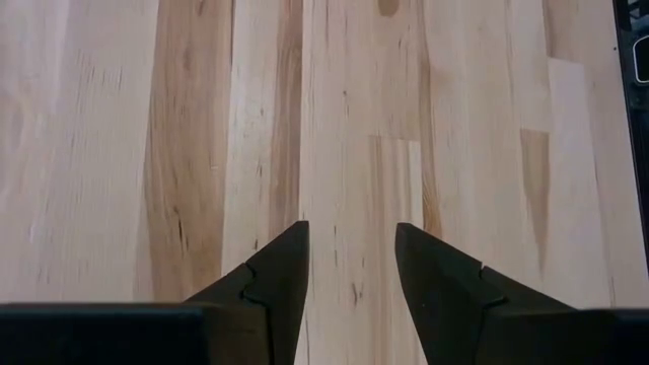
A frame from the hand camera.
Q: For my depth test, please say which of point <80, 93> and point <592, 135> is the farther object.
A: Point <592, 135>
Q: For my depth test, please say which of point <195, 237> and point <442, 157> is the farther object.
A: Point <442, 157>
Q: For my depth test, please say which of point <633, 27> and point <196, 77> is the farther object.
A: Point <633, 27>
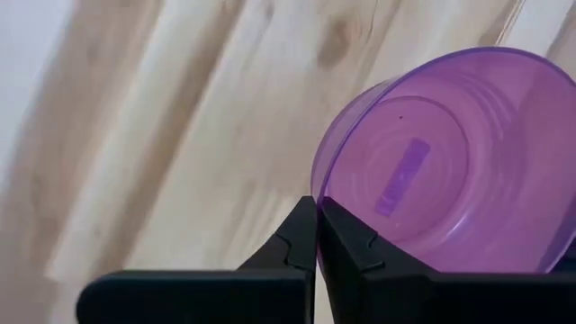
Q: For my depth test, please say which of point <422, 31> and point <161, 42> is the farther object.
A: Point <422, 31>
